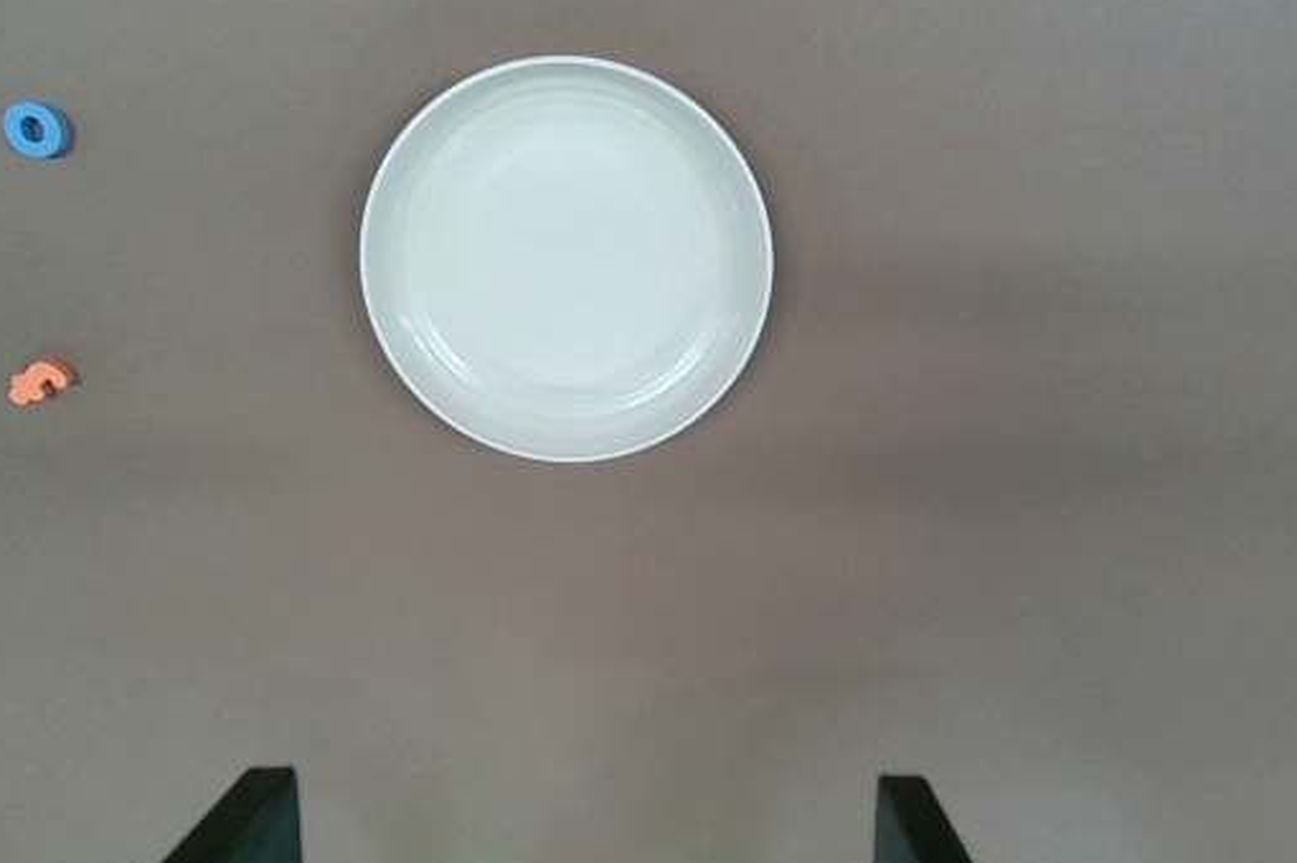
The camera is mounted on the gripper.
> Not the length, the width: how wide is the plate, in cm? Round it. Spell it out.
Twenty centimetres.
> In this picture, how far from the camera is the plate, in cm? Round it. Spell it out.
Forty-nine centimetres.
